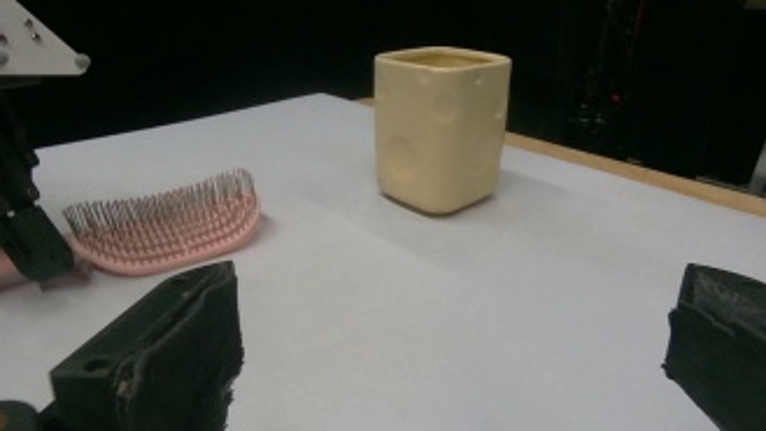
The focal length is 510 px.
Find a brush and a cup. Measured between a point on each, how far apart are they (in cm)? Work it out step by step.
Brush: at (164, 229), depth ≈ 33.9 cm
Cup: at (441, 126), depth ≈ 34.5 cm
Offset in the image plane ≈ 19.9 cm
Depth offset = 34.5 − 33.9 = 0.6 cm
Distance = √(offset in the image plane² + depth offset²) = √(19.9² + 0.6²) = 19.9 cm
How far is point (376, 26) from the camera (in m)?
1.557
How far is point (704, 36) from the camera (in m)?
1.467
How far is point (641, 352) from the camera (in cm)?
25.6
